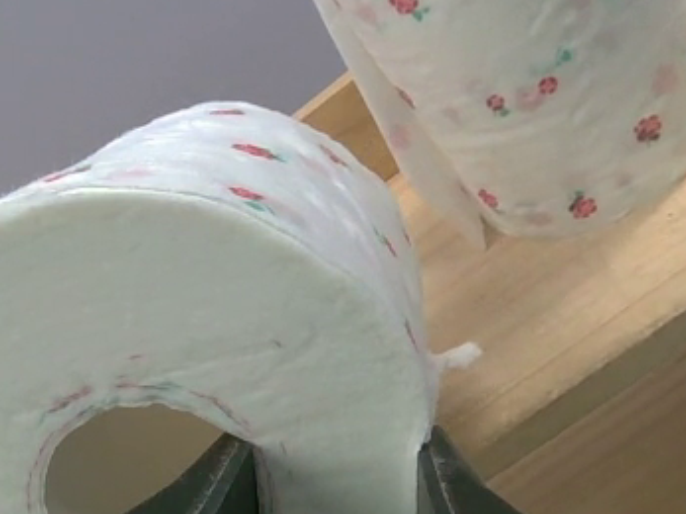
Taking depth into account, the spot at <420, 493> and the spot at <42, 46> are 16.4 inches apart.
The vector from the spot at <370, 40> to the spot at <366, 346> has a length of 6.3 inches.
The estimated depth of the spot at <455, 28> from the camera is 9.2 inches.
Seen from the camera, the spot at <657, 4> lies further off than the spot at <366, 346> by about 4.5 inches.
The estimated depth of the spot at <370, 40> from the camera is 10.1 inches.
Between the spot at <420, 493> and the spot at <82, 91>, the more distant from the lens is the spot at <82, 91>.
